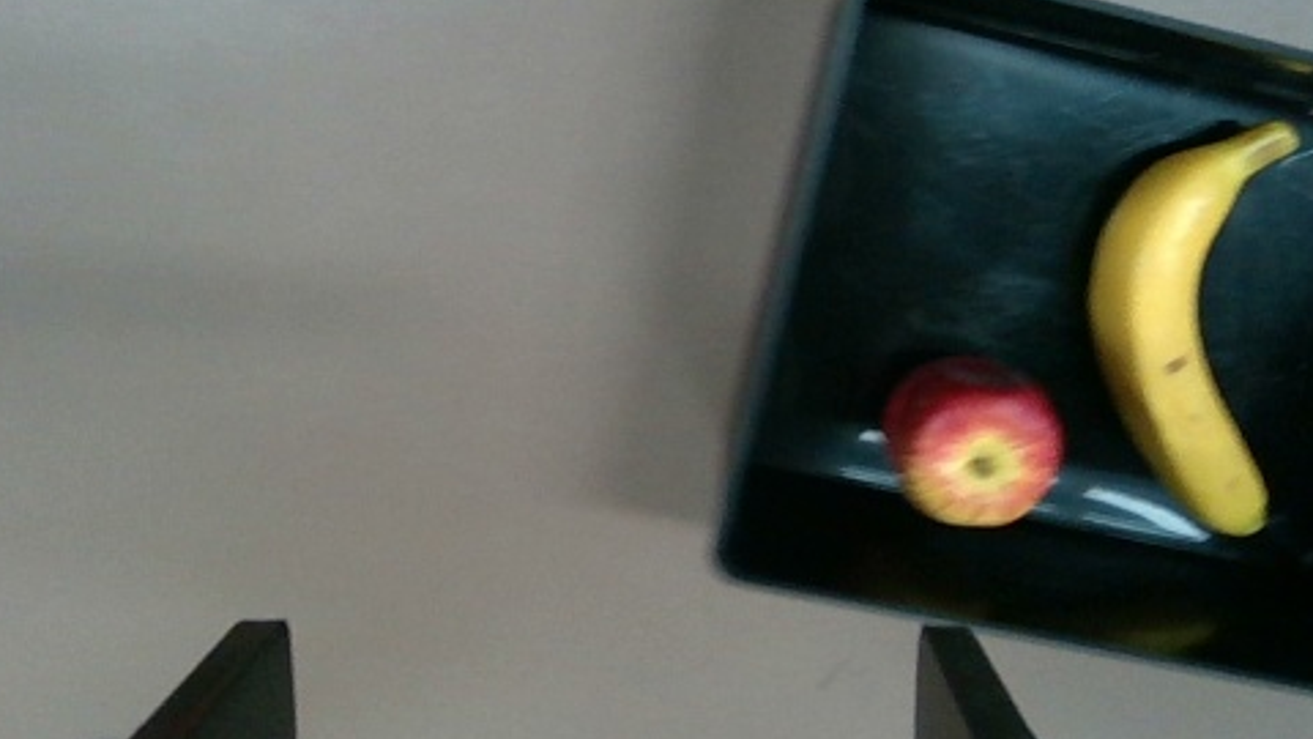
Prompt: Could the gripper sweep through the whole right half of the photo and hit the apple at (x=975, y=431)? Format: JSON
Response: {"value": "yes"}

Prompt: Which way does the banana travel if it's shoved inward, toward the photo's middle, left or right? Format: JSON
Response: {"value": "left"}

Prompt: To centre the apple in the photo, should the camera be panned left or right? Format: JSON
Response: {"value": "right"}

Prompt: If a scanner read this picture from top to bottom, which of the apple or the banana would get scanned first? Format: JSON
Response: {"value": "the banana"}

